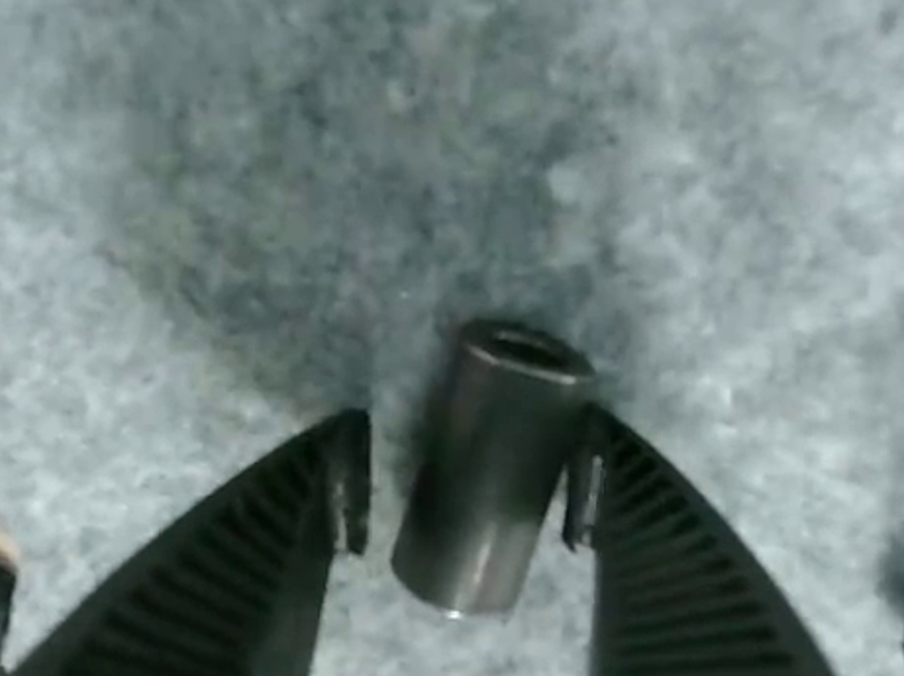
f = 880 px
Operator: How wide should I open the fingers to get around the dark metal sleeve, in cm? A rough figure will do.
Robot: 2 cm
Operator: The length of the dark metal sleeve is what, in cm? A rough figure will do.
Robot: 4 cm
